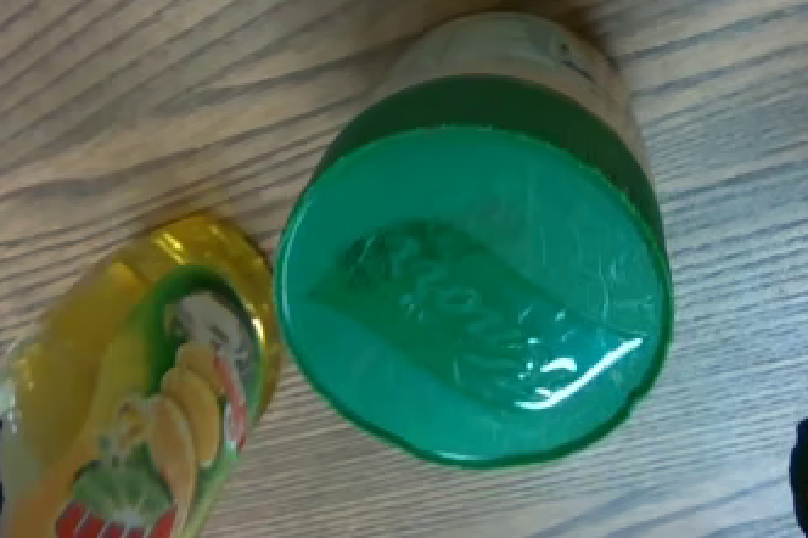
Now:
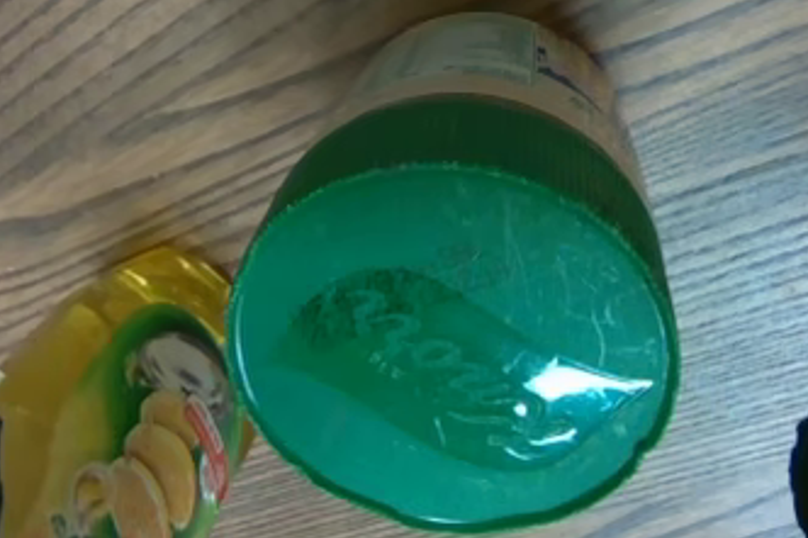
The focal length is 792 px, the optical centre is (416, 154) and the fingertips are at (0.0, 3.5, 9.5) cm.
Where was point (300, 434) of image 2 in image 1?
[332, 368]
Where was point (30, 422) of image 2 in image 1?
[76, 356]
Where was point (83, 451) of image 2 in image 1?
[126, 384]
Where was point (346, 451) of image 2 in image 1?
[372, 386]
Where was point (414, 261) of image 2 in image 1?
[447, 213]
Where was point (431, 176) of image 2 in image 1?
[467, 137]
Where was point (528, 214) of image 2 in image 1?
[549, 176]
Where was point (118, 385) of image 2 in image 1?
[156, 332]
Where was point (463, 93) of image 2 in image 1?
[494, 74]
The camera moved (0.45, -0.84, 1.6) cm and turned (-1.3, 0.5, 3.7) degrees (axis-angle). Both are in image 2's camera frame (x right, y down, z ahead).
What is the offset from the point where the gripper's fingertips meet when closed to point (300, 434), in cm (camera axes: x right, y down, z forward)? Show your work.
Same point in image 1: (332, 368)
Lens distortion: small
Corrected for the turn = (332, 368) rotated by (1.3, -0.5, -3.7) degrees = (339, 354)
Shift in y = 354 − 434 = -80 px
Pixels from centre = 354 − 154 = 200 px
Depth = (focal length × move down − pixels from centre × move ahead) ÷ shift = (792 × (-0.84) − 200 × 1.6) ÷ (-80) = (-665.28 − 320) ÷ (-80) = -985.28 ÷ (-80) = 12.3 cm
Right of the camera = (x − centre x) × depth ÷ focal length = (300 − 416) × 12.3 ÷ 792 = -1.8 cm
Down from the camera = (y − centre y) × depth ÷ focal length = (434 − 154) × 12.3 ÷ 792 = 4.3 cm
From the fingertips = (right, down, depth) − fingertips = (-1.8, 4.3, 12.3) − (0.0, 3.5, 9.5) = (-1.8, 0.8, 2.8) cm
Between the fingers? no
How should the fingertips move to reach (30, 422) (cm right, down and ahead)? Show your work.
Same point in image 1: (76, 356)
Lens distortion: small
Corrected for the turn = (76, 356) rotated by (1.3, -0.5, -3.7) degrees = (83, 359)
Shift in y = 359 − 422 = -63 px
Pixels from centre = 359 − 154 = 205 px
Depth = (focal length × move down − pixels from centre × move ahead) ÷ shift = (792 × (-0.84) − 205 × 1.6) ÷ (-63) = (-665.28 − 328) ÷ (-63) = -993.28 ÷ (-63) = 15.8 cm
Right of the camera = (x − centre x) × depth ÷ focal length = (30 − 416) × 15.8 ÷ 792 = -7.7 cm
Down from the camera = (y − centre y) × depth ÷ focal length = (422 − 154) × 15.8 ÷ 792 = 5.3 cm
From the fingertips = (right, down, depth) − fingertips = (-7.7, 5.3, 15.8) − (0.0, 3.5, 9.5) = (-7.7, 1.8, 6.3) cm
Between the fingers? no
